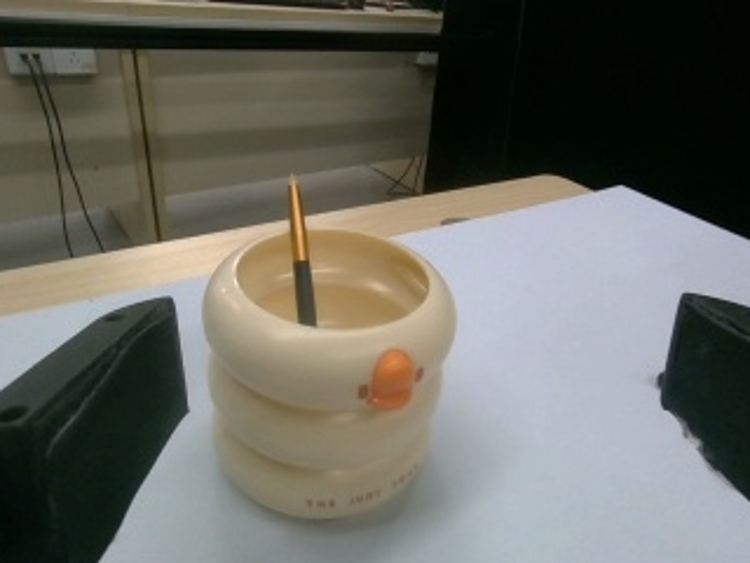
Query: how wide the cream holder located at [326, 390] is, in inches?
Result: Best guess: 3.6 inches.
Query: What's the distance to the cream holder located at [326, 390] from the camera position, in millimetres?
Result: Its depth is about 173 millimetres.
